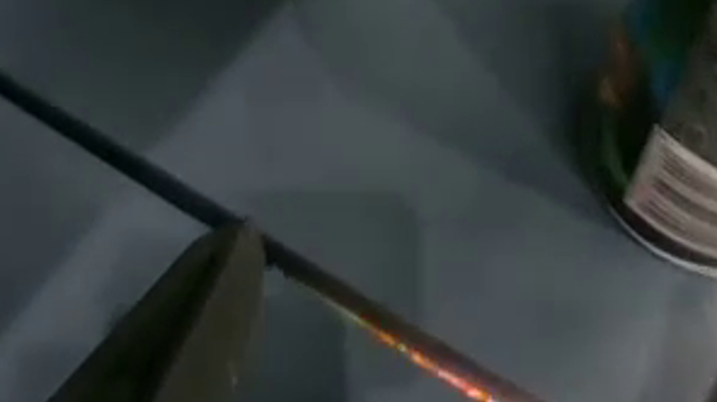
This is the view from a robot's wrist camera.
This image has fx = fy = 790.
(1) depth from camera for the surface at 546,124
Roughly is fine. Tell me briefly.
Solution: 19 cm, roughly.
(2) Checking: how far is the surface at 122,81 from the surface at 417,90? Roughly is fine. Tell me briefly.
Solution: 7 cm
(3) Can you tell if the surface at 163,260 is more than 31 cm away from the camera? True or false?
Solution: False
(4) I want to know how far the surface at 454,284 is from the camera. Roughly is fine. Answer in a sentence.
Solution: The depth is 18 cm.
(5) what depth is the surface at 134,124 at
Roughly is fine. Tell me briefly.
Solution: About 20 cm.
(6) camera to the surface at 417,90 distance pls
Roughly is fine. Tell me briefly.
Solution: 20 cm, roughly.
(7) Distance of the surface at 18,267 from the lens? Roughly is fine. Answer in a sentence.
Solution: Its depth is about 19 cm.
